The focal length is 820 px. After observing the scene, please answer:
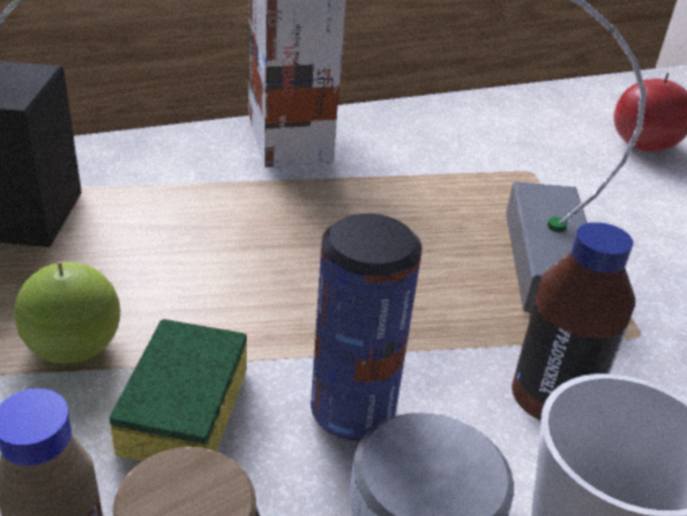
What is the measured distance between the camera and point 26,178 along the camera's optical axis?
0.58 metres

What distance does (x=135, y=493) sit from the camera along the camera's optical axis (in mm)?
313

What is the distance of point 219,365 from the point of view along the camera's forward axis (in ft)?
1.60

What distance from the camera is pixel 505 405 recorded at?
1.728 ft

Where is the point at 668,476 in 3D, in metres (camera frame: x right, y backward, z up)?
(0.162, -0.424, -0.109)

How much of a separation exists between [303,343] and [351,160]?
253 mm

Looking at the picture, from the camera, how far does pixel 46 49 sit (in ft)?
2.97

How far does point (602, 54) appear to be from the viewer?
1.19 m

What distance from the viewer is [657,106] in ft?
2.50

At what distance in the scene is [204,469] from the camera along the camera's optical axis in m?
0.33

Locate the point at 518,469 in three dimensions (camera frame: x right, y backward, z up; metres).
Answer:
(0.102, -0.487, -0.123)
